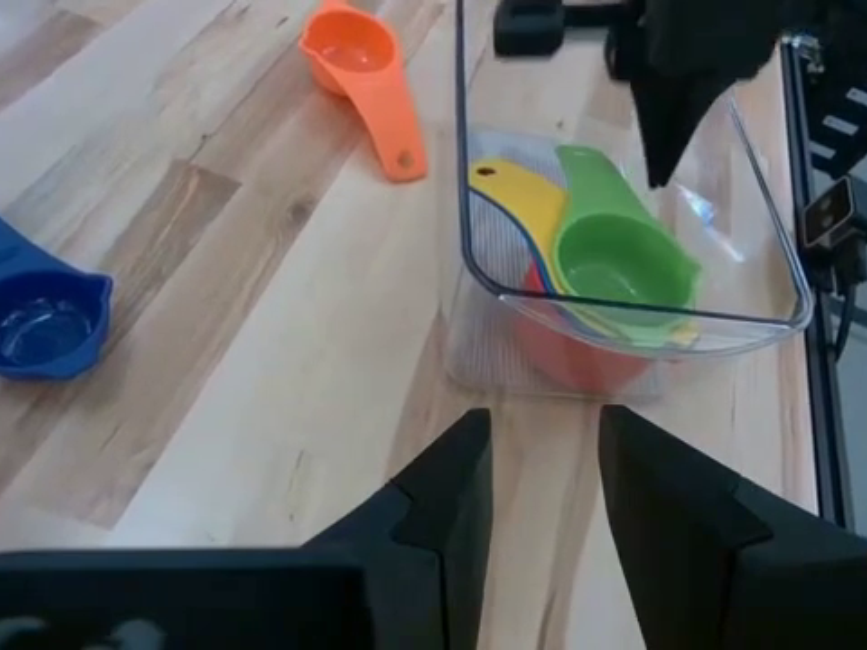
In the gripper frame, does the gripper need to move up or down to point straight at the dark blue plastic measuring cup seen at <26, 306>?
down
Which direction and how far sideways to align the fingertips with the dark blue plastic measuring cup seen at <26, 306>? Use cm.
left 21.5 centimeters
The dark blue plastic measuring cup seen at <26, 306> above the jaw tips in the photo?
yes
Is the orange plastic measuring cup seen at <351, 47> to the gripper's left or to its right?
left
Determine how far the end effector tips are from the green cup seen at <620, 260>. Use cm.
about 21.2 centimeters
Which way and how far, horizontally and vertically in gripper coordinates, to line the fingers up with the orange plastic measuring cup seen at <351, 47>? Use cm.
left 10.7 centimeters and up 10.2 centimeters
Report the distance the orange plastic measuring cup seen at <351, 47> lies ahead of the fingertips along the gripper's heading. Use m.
about 0.340 meters
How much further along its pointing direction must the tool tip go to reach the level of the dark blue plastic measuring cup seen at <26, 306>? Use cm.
about 14.5 centimeters
